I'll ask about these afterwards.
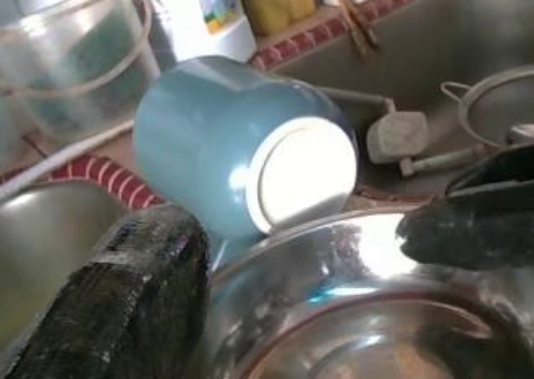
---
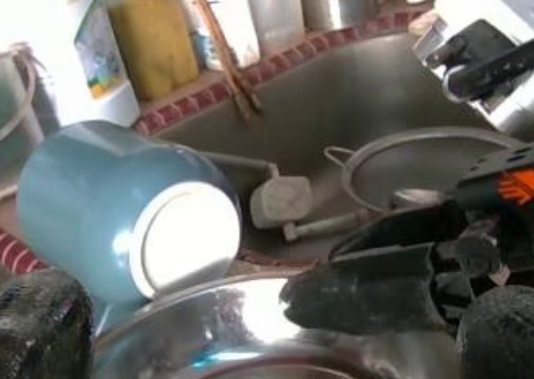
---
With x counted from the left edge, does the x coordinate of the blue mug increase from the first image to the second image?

no

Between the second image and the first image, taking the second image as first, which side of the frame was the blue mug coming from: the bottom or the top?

the bottom

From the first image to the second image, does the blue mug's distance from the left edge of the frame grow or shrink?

shrink

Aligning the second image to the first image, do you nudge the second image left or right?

right

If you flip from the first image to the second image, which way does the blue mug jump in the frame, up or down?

down

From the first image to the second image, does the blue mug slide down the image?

yes

